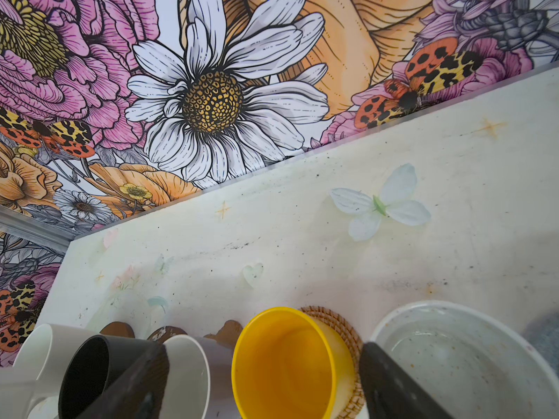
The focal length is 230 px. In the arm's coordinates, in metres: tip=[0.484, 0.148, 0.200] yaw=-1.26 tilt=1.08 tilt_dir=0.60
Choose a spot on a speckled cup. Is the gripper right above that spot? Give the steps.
Speckled cup: pixel (461, 362)
Spot straight below the gripper: (347, 363)
Error right in the picture ≈ 0.092 m
Error up in the picture ≈ -0.001 m
Picture right, in the arm's axes = (cos(yaw), sin(yaw)) = (cos(-1.26), sin(-1.26)) = (0.306, -0.952)
Picture up, in the arm's axes = (-sin(yaw), cos(yaw)) = (0.952, 0.306)
Move = error right · picture right + error up · picture up = 0.092 · (0.306, -0.952) + (-0.001) · (0.952, 0.306) = (0.027, -0.088) m
Goal = tip + move = (0.484, 0.148) + (0.027, -0.088) = (0.511, 0.060) m
Length of the move = √(0.027² + (-0.088)²) = 0.092 m
Lined up (within 0.02 m)? 0.092 ≥ 0.02, so no
